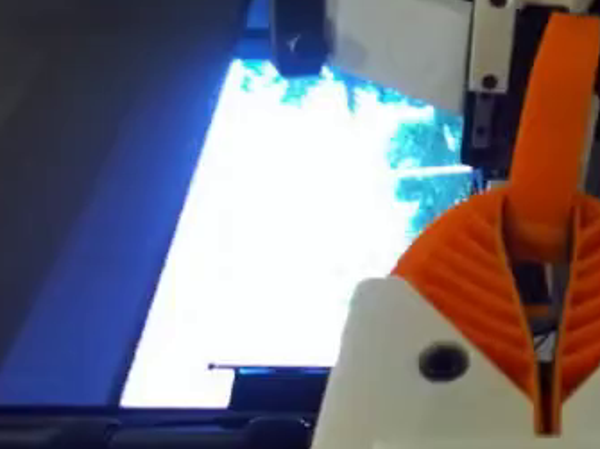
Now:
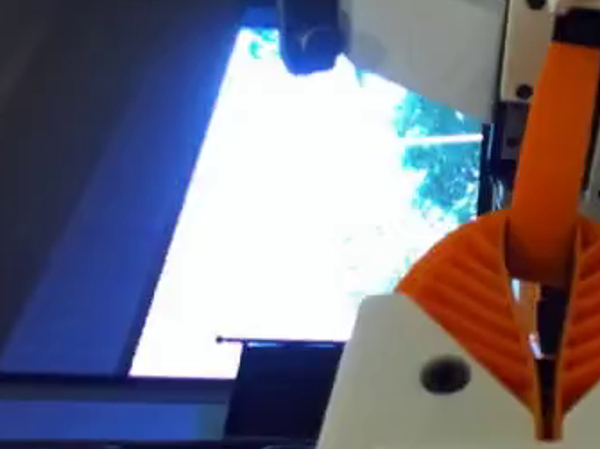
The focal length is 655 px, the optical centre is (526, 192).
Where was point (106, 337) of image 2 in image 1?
[98, 366]
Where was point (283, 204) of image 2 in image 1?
[276, 232]
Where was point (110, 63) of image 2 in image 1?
[105, 94]
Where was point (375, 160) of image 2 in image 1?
[367, 187]
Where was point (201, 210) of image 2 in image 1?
[194, 238]
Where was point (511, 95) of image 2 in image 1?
[478, 86]
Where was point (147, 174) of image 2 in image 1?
[141, 203]
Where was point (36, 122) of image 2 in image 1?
[31, 153]
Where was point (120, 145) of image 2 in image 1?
[114, 175]
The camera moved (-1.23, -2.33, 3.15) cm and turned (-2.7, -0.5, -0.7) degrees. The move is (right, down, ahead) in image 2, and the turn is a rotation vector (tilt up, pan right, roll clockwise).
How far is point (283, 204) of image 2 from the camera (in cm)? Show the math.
Same point in image 1: (276, 232)
Lens distortion: small
Corrected for the turn = (276, 232) rotated by (2.7, 0.5, 0.7) degrees = (283, 198)
Disparity in y = 198 - 204 = -6 px, too small to triangulate
Depth ≈ 257.1 cm
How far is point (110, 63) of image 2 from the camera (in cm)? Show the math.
Same point in image 1: (105, 94)
Lens distortion: small
Corrected for the turn = (105, 94) rotated by (2.7, 0.5, 0.7) degrees = (111, 58)
Disparity in y = 58 - 63 = -5 px, too small to triangulate
Depth ≈ 264.1 cm
